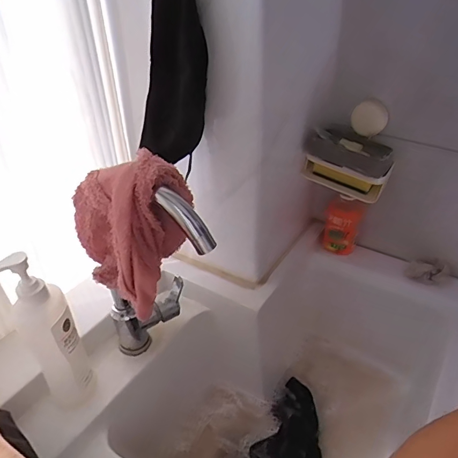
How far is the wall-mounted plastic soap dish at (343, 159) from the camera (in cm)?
65.6
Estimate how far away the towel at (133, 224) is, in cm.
43.7
